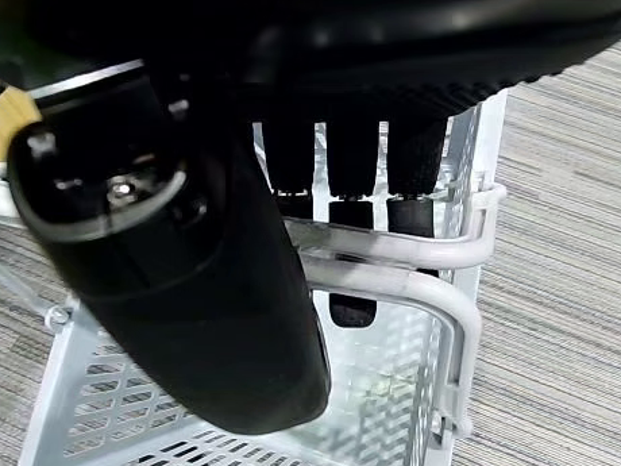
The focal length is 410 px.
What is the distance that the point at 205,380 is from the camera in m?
0.07

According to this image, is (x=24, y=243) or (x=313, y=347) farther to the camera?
(x=24, y=243)

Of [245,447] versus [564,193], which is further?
[564,193]

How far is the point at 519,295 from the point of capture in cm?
69.5

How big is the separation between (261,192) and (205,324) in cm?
2.3

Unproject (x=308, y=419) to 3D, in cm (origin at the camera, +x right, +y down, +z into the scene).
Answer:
(-0.1, 4.8, 10.3)

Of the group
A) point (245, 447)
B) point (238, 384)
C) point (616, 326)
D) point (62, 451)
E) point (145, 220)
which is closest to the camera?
point (145, 220)

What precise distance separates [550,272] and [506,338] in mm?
166

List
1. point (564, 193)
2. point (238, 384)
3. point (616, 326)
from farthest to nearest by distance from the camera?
point (564, 193) > point (616, 326) > point (238, 384)

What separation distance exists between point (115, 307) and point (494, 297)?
727mm

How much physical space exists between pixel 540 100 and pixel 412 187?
103.2 centimetres

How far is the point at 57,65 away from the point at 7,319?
2.488 ft

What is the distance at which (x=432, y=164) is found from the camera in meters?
0.12

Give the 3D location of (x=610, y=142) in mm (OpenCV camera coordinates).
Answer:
(672, -202, 900)

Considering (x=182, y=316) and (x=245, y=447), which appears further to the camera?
(x=245, y=447)

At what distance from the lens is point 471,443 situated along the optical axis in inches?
22.53

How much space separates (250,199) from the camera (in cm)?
6.3

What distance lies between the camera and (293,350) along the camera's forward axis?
0.255 ft

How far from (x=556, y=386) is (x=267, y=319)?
0.71m

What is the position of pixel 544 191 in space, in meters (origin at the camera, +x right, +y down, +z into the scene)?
(0.478, -0.085, 0.821)

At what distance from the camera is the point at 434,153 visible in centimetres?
11.3

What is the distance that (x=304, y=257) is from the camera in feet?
0.37

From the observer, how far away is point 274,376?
78 mm
